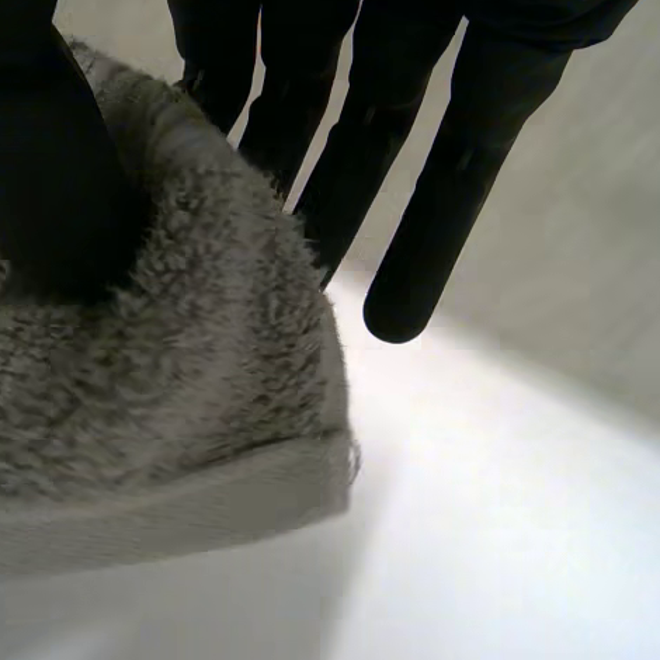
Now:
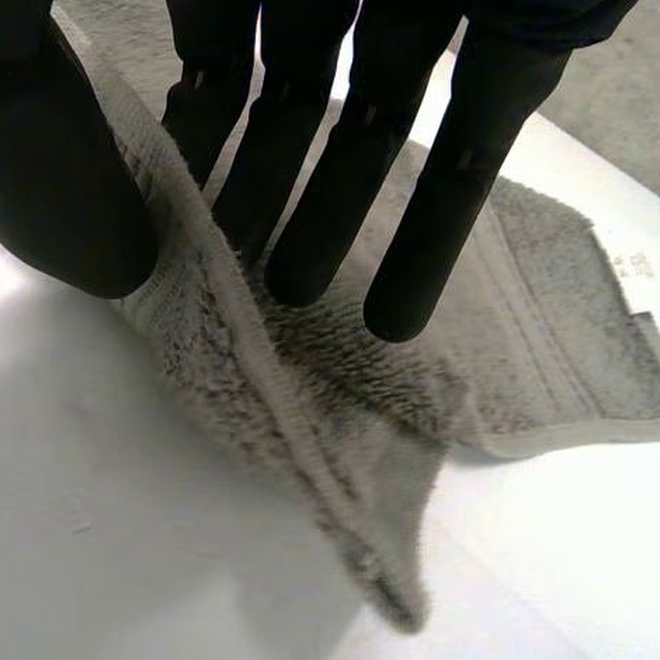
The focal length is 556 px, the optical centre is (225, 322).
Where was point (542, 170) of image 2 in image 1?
[499, 390]
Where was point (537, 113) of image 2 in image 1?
[478, 314]
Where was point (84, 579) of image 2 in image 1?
out of view
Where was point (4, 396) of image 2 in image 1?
out of view
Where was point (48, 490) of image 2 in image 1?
out of view
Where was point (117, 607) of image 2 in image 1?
out of view
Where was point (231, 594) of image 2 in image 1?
out of view
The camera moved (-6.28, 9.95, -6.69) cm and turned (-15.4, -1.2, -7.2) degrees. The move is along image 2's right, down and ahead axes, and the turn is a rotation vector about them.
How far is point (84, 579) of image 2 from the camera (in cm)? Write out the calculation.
Same point in image 1: out of view, so can't triangulate
Depth by eye: about 21.1 cm
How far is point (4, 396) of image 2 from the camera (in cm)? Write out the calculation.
Same point in image 1: out of view, so can't triangulate
Depth by eye: about 23.6 cm
